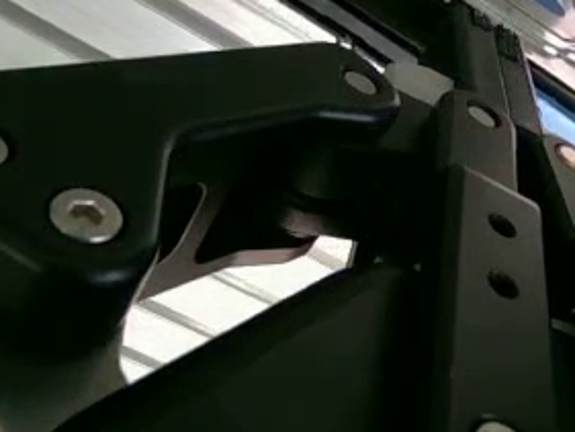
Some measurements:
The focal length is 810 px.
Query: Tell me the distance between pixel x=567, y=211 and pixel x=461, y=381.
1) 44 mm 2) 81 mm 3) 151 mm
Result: 1
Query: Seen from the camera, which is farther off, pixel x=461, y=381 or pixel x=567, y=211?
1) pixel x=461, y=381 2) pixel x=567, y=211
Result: 2
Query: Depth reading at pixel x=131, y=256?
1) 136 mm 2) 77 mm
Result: 2
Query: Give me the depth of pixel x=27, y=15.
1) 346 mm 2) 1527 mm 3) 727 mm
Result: 1
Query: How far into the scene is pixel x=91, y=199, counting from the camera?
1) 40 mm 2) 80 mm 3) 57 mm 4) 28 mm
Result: 2
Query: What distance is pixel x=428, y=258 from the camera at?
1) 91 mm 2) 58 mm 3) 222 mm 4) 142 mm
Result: 1
